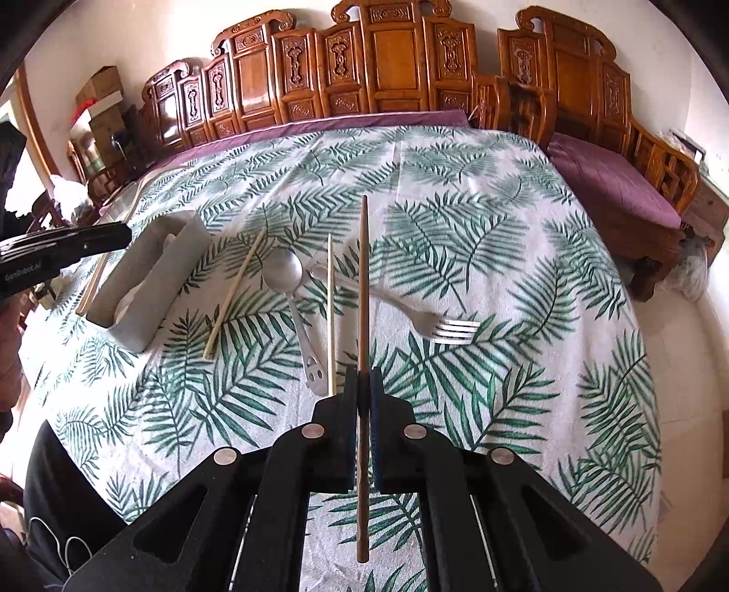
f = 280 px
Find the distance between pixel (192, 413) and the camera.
205 millimetres
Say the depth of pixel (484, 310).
235 millimetres
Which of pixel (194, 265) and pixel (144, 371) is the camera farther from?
pixel (194, 265)
